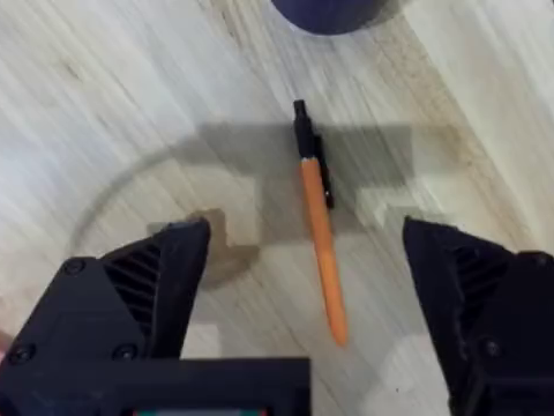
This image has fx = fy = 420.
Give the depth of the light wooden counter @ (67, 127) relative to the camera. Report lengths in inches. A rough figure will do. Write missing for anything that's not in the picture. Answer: Around 9 inches.
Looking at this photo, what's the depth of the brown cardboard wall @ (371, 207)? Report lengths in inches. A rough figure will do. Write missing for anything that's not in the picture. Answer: missing
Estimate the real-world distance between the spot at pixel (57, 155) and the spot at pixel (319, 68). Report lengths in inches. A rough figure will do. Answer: 6 inches
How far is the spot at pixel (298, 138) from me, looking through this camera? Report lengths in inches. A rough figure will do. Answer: 9 inches or so.
